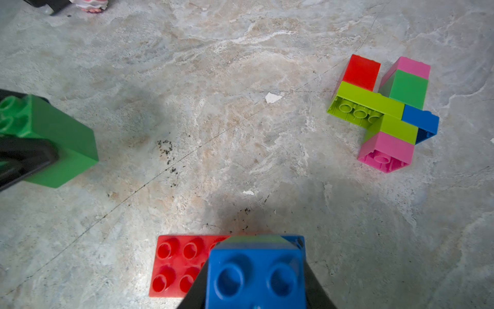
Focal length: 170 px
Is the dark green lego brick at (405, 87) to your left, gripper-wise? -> no
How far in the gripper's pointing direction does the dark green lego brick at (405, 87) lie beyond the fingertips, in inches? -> 5.4 in
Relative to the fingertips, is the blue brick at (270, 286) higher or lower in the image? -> lower
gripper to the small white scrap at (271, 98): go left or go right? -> right
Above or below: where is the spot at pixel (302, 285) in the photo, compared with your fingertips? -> below
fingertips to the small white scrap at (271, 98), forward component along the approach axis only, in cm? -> 16.5 cm
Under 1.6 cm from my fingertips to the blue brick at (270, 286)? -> no
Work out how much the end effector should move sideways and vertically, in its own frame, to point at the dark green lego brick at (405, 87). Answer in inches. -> right by 6.5 in, then up by 2.5 in
